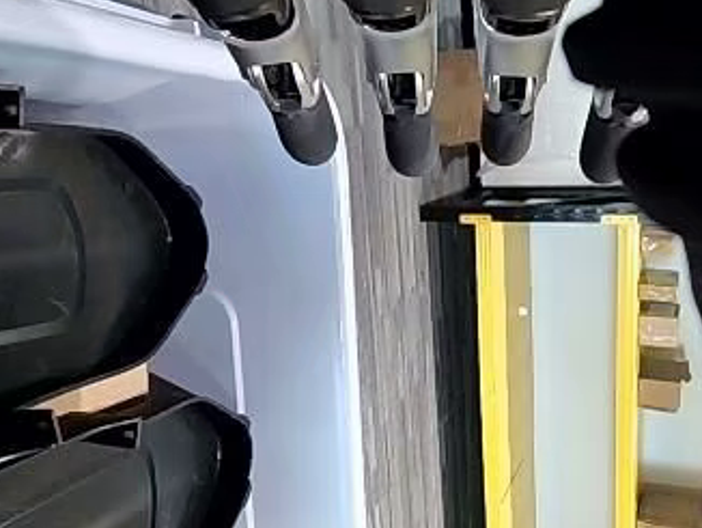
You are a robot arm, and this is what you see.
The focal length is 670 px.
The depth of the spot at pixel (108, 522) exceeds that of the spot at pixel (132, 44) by 7.2 centimetres.
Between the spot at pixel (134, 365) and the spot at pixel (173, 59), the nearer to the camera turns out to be the spot at pixel (173, 59).
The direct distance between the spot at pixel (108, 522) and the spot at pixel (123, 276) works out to 11.8 centimetres.
